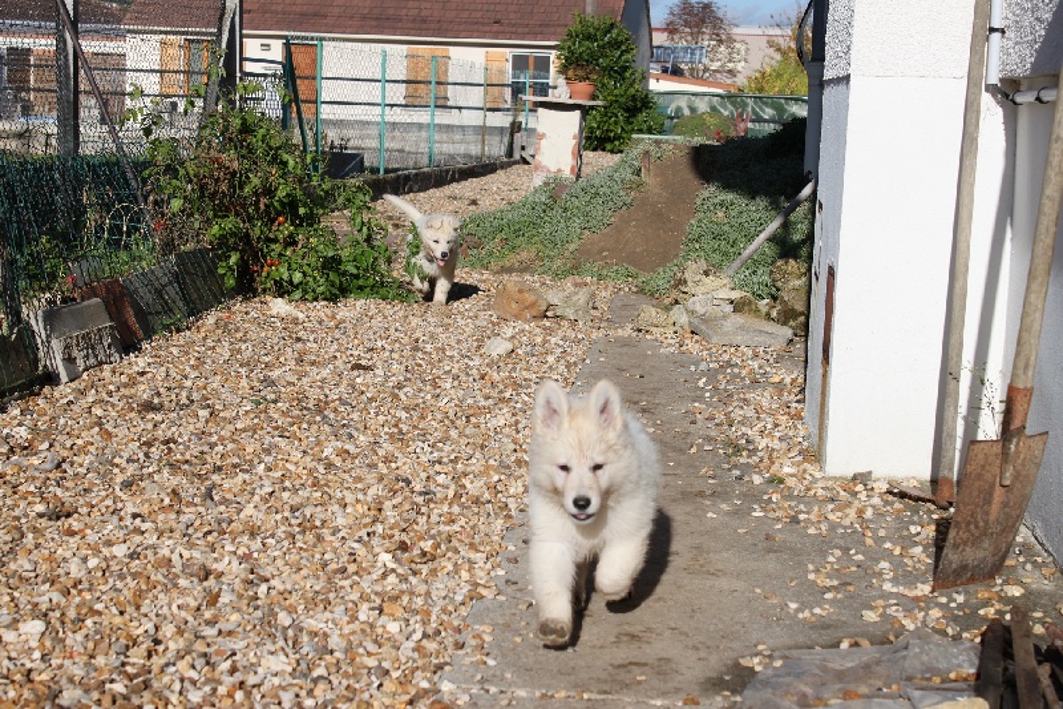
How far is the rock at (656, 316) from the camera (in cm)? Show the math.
Edge pixels: (634, 319), (673, 319)
True span ≈ 36.0 cm
Span in the image = 673 - 634 = 39 px
Focal length ≈ 1120 px
Distance from the camera = focal length * true span / span in the image = 1120 * 36.0 / 39 = 1033.8 cm
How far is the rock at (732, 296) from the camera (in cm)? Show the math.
Edge pixels: (711, 296), (748, 295)
True span ≈ 35.2 cm
Span in the image = sqrt((748 - 711)^2 + (296 - 295)^2) = 37 px
Distance from the camera = focal length * true span / span in the image = 1120 * 35.2 / 37 = 1065.5 cm
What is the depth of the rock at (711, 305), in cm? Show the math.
Edge pixels: (685, 306), (730, 306)
True span ≈ 42.2 cm
Span in the image = 730 - 685 = 45 px
Distance from the camera = focal length * true span / span in the image = 1120 * 42.2 / 45 = 1050.3 cm
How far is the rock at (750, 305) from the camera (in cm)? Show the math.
Edge pixels: (732, 303), (768, 309)
True span ≈ 33.7 cm
Span in the image = sqrt((768 - 732)^2 + (309 - 303)^2) = 36 px
Distance from the camera = focal length * true span / span in the image = 1120 * 33.7 / 36 = 1048.4 cm
